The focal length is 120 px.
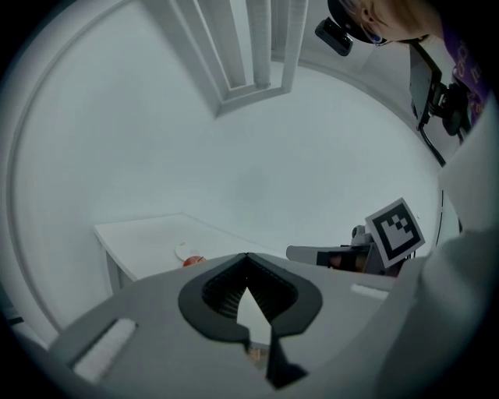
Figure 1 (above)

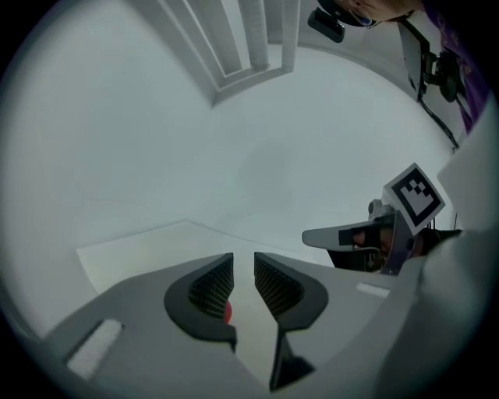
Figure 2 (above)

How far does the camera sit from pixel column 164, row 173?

Approximately 48.1 centimetres.

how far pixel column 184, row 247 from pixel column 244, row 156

My estimate is 56.2 centimetres.

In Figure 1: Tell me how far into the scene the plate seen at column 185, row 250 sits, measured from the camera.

41.3 centimetres.

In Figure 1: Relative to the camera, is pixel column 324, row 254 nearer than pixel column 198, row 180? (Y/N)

Y

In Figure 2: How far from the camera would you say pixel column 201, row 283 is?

The camera is 6.2 centimetres from pixel column 201, row 283.

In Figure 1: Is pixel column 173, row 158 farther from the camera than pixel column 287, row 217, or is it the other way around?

Pixel column 287, row 217.

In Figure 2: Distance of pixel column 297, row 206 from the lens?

Roughly 62.2 centimetres from the viewpoint.

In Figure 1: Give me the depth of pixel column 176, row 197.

71.2 centimetres from the camera.

